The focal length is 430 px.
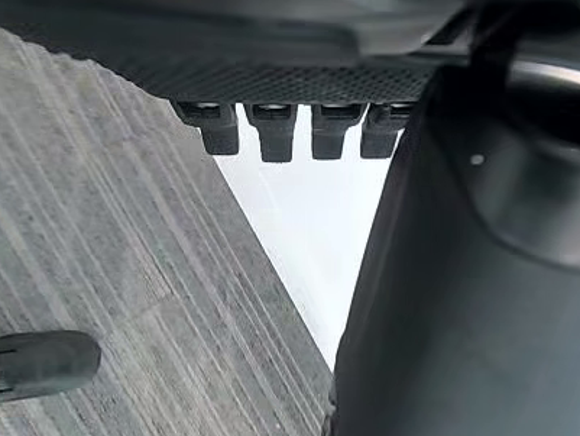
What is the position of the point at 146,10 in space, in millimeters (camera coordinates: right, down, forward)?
(-16, -23, 48)

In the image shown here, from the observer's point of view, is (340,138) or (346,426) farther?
(340,138)

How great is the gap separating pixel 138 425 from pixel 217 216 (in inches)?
11.71

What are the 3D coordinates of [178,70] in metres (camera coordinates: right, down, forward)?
(-0.018, -0.024, 0.070)

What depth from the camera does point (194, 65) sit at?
0.067m

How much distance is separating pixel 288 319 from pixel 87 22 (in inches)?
26.48

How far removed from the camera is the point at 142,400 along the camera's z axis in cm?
57.4

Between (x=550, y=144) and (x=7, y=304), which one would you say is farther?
(x=7, y=304)

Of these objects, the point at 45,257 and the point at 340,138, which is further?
the point at 45,257

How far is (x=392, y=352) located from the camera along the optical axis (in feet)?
0.194

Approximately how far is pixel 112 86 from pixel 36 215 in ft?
0.684

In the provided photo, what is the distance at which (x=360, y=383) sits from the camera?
0.066m

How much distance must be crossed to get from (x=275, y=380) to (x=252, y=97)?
643 mm

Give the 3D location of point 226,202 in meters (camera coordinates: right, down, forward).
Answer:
(-0.099, -0.025, 0.680)

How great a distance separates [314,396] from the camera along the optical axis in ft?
2.280

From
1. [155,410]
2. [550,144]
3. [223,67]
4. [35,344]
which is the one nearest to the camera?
[550,144]

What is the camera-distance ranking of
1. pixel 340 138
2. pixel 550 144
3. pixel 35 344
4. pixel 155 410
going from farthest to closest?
pixel 155 410 → pixel 35 344 → pixel 340 138 → pixel 550 144

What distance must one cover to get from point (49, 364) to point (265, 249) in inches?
12.73

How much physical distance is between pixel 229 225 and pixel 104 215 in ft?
0.584

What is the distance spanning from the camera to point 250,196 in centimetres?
65.3

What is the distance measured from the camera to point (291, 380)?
0.680 m

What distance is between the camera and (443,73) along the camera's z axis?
5.7 cm

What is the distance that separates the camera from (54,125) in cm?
57.4
